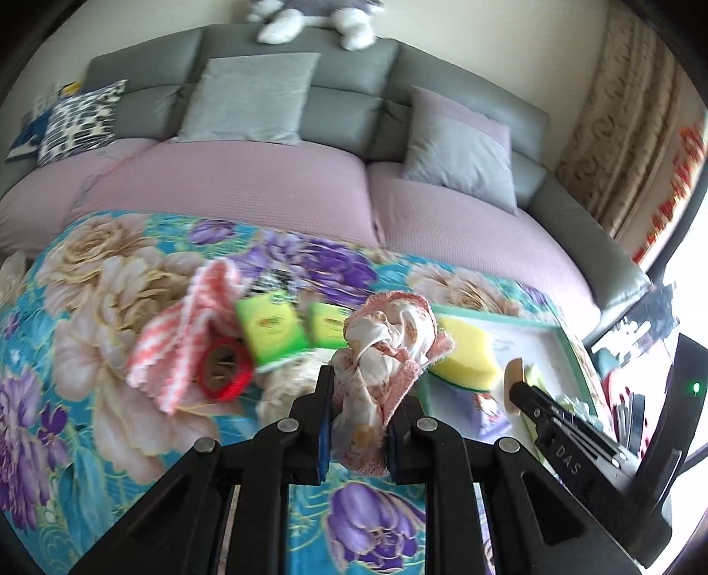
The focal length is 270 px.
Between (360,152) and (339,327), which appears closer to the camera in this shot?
(339,327)

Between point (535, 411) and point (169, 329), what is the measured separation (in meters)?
0.318

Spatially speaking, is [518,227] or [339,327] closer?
[339,327]

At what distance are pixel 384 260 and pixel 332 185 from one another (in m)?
0.258

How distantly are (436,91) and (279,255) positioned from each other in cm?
90.1

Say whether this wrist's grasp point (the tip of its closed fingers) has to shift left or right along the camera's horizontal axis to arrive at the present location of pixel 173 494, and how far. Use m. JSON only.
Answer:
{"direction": "left", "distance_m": 0.048}

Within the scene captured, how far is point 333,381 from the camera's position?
10.8cm

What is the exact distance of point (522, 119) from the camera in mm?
791

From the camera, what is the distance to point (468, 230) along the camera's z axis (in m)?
0.566

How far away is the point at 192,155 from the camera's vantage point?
1.709 feet

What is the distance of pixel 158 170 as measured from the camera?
1.489 ft

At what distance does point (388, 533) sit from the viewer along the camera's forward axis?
17.2cm

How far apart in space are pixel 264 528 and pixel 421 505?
0.221 m

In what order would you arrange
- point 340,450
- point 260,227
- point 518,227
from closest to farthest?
1. point 340,450
2. point 260,227
3. point 518,227

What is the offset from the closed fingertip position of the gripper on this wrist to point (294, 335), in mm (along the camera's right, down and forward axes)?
(-48, -10, 91)

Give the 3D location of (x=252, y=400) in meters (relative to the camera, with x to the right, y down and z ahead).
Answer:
(-0.092, 0.087, 0.224)

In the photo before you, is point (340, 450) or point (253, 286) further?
point (253, 286)

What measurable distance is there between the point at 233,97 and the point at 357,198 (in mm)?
524

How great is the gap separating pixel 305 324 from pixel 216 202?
1.041ft

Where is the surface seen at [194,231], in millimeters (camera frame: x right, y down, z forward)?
(-238, -111, 349)

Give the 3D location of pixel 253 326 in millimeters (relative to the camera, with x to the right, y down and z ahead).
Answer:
(-80, 17, 208)

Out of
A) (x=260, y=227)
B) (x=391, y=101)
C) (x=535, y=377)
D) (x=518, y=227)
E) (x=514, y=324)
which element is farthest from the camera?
(x=391, y=101)

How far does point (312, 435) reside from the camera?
0.075m

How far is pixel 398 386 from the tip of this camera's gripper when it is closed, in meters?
0.041

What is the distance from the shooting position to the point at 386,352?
0.101 metres

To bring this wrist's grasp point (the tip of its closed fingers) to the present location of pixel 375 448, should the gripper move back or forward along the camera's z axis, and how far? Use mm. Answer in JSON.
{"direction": "back", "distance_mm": 45}

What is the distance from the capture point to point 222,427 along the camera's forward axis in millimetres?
201
